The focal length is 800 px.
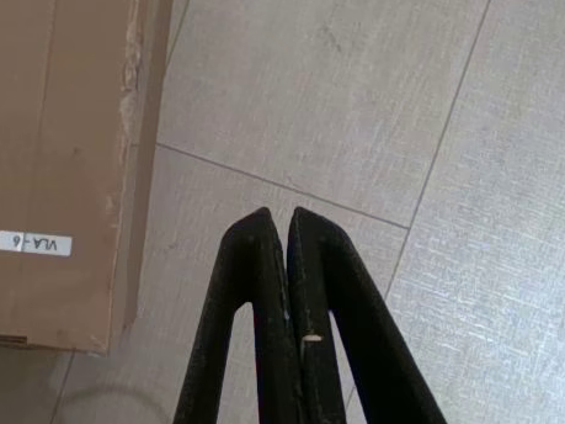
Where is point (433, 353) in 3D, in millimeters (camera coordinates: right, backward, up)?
(121, -653, -115)

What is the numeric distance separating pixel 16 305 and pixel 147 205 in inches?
7.12

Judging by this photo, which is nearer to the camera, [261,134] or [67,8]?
[67,8]

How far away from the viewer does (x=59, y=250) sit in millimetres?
444

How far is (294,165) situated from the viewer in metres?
0.64

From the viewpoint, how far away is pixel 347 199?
645 millimetres

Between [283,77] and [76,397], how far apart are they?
303 mm

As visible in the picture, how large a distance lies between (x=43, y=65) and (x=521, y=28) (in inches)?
15.12

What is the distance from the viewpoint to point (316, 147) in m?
0.64

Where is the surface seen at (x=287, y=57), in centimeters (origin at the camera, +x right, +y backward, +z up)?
(0.2, -63.5, 12.1)

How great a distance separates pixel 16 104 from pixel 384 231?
316mm

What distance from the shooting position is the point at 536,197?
0.66m

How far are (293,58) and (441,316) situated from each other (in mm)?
238

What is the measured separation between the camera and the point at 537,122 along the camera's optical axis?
65.6cm

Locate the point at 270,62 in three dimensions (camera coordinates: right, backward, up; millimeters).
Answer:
(-12, -634, 117)

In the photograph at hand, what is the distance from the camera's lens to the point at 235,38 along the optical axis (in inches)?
24.82

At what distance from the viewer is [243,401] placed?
624 millimetres

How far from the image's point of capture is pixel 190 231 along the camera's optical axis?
630mm

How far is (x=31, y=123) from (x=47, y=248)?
0.07m

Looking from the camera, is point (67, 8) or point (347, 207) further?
point (347, 207)
